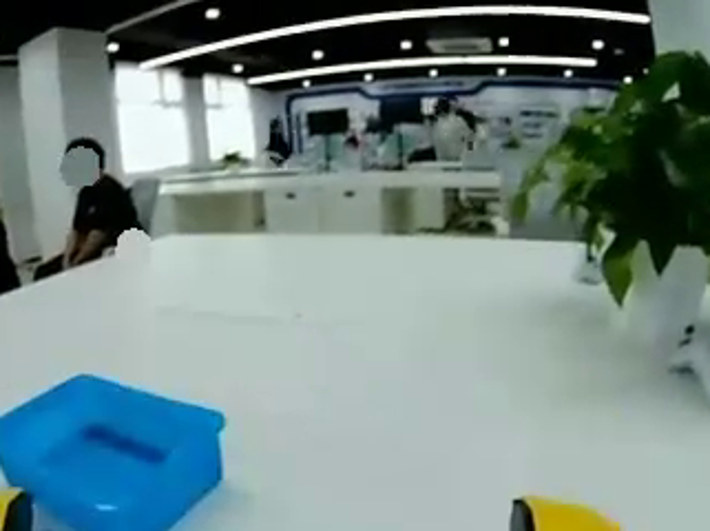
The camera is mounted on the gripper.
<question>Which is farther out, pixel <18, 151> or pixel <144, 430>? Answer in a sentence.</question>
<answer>Pixel <18, 151> is further.</answer>
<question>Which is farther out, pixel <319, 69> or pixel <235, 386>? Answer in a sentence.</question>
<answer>Pixel <319, 69> is further.</answer>
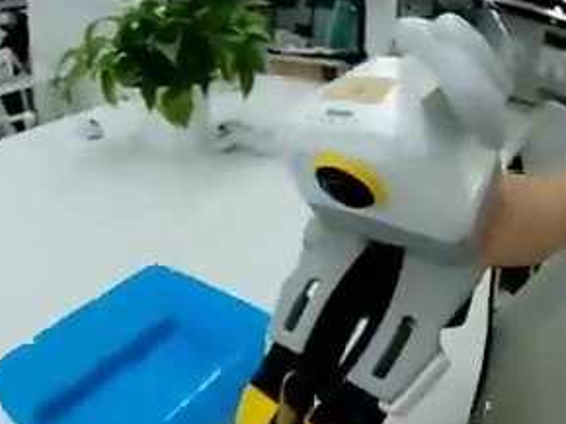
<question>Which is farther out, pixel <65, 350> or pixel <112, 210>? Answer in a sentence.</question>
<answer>Pixel <112, 210> is further.</answer>
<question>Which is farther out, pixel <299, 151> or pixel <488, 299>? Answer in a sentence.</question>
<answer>Pixel <488, 299> is further.</answer>
